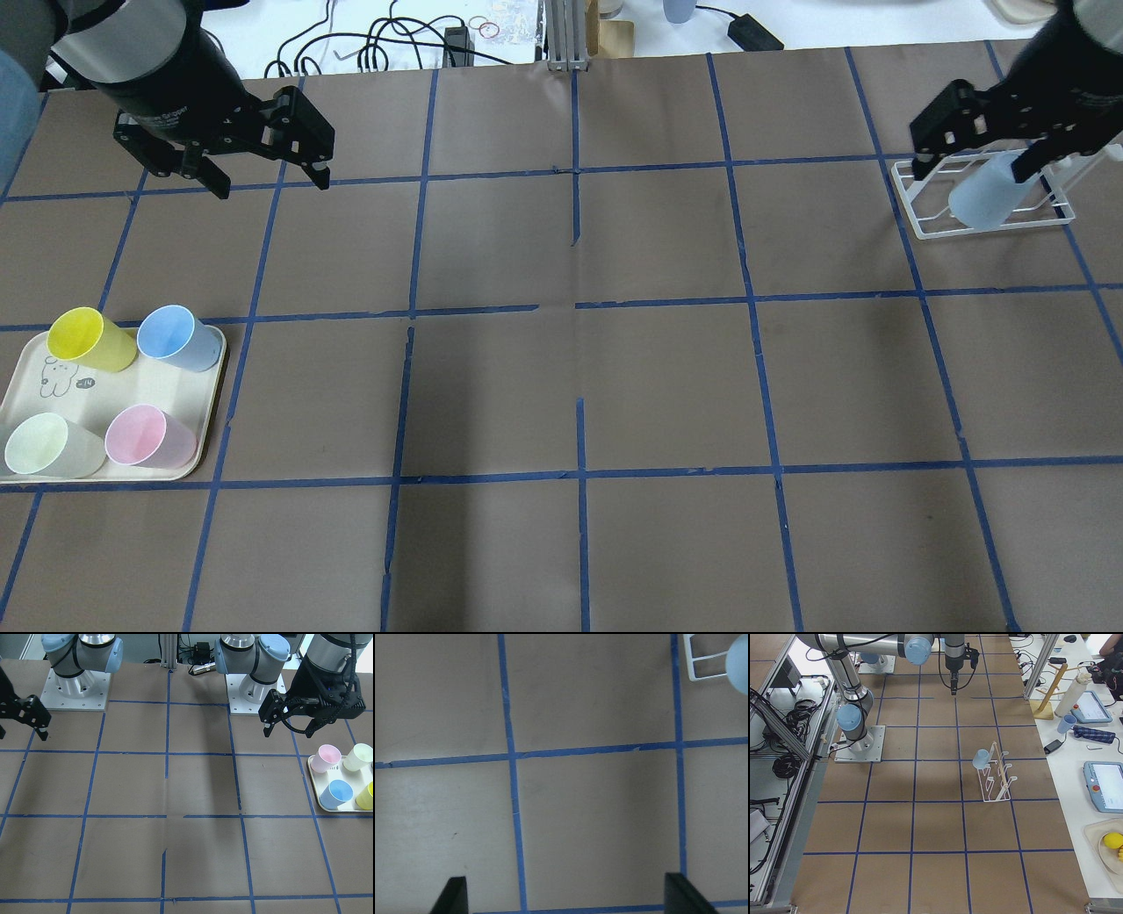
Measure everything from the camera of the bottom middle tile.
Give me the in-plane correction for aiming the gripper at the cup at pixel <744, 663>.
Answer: right: 0.222 metres and up: 0.149 metres
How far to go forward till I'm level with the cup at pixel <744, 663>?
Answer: 0.227 metres
